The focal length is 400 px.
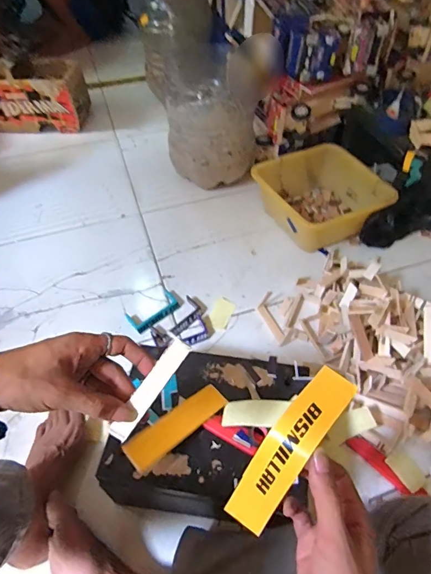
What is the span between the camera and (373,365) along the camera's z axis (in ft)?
2.370

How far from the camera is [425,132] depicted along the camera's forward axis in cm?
87.2

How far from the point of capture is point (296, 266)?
93.0 centimetres

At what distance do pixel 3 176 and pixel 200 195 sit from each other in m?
0.609

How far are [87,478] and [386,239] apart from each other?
0.800 meters

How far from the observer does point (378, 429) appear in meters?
0.688

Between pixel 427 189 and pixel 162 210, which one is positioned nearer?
pixel 427 189

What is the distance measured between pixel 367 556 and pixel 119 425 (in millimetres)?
229

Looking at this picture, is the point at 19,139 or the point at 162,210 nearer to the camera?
the point at 162,210

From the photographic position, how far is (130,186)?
44.96 inches

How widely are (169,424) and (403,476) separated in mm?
409

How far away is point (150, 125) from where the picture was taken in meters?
1.349

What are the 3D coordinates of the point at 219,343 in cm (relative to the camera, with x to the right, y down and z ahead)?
(0.8, 11.3, 81.2)

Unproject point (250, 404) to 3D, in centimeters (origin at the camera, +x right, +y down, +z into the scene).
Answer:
(5.1, 17.1, 58.6)

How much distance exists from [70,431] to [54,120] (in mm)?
1007

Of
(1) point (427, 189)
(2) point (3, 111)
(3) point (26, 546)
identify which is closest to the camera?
(3) point (26, 546)

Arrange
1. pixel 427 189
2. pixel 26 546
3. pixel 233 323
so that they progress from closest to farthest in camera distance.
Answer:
pixel 26 546
pixel 233 323
pixel 427 189

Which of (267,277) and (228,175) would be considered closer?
(267,277)

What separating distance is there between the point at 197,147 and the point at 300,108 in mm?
276

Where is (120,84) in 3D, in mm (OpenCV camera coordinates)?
(-361, -775, 1509)

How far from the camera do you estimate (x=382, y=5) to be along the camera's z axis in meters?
1.007

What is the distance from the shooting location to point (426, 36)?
98.5 centimetres

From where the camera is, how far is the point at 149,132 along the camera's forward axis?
132.0 centimetres
